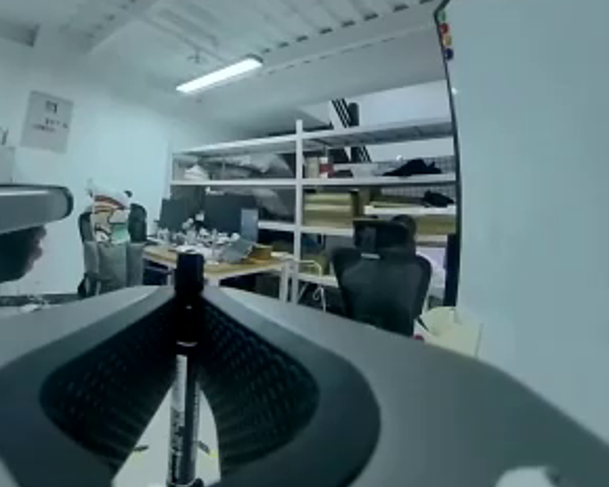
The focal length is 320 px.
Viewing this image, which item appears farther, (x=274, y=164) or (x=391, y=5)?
(x=274, y=164)

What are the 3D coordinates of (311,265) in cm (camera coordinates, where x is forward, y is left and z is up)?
(286.4, -6.2, -18.5)

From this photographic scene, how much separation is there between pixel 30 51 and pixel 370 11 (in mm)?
3321

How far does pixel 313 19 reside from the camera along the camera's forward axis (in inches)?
95.66

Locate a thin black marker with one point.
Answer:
(183, 425)

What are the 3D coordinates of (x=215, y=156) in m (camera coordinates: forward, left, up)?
(3.949, 1.129, 1.108)

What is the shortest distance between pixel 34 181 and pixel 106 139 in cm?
89.9

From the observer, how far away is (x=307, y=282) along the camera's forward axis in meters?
3.05

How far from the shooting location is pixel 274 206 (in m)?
5.09

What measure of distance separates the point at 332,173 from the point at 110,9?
2.49 m

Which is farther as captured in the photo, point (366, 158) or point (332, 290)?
point (366, 158)

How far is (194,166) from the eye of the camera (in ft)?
12.10

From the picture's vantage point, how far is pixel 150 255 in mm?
2365

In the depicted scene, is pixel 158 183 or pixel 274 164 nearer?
pixel 158 183

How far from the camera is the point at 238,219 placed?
2725 mm

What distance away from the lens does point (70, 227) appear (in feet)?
8.43

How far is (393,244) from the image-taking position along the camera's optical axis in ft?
5.13

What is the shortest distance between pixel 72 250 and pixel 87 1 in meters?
2.43
